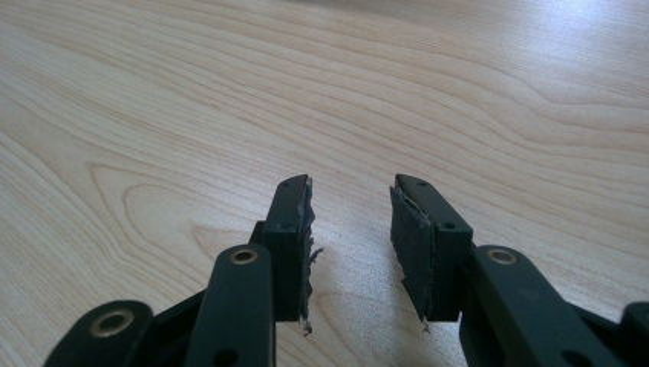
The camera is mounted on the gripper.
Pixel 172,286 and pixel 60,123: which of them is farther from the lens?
Pixel 60,123.
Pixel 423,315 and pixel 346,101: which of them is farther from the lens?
Pixel 346,101.
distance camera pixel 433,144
Approximately 139mm.
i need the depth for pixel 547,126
Approximately 136mm.
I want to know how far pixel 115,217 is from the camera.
Approximately 141mm.
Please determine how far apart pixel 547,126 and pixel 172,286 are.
Approximately 160mm.
